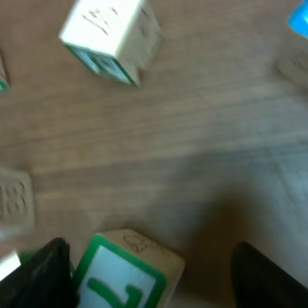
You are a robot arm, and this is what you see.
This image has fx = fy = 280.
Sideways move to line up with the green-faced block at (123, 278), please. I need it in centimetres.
1.0 cm to the left
